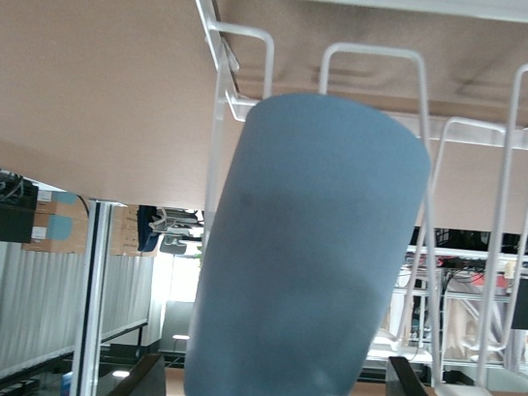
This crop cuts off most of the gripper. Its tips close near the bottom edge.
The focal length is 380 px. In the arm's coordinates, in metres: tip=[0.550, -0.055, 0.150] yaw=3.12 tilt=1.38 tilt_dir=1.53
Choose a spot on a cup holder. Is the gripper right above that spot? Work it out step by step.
Cup holder: pixel (422, 127)
Spot straight below the gripper: (306, 40)
Error right in the picture ≈ 0.066 m
Error up in the picture ≈ -0.023 m
Picture right, in the arm's axes = (cos(yaw), sin(yaw)) = (cos(3.12), sin(3.12)) = (-1.000, 0.022)
Picture up, in the arm's axes = (-sin(yaw), cos(yaw)) = (-0.022, -1.000)
Move = error right × picture right + error up × picture up = 0.066 × (-1.000, 0.022) + (-0.023) × (-0.022, -1.000) = (-0.065, 0.024) m
New position = tip + move = (0.550, -0.055) + (-0.065, 0.024) = (0.485, -0.031) m
Length of the move = √((-0.065)² + 0.024²) = 0.069 m
Lined up (within 0.02 m)? 0.069 ≥ 0.02, so no
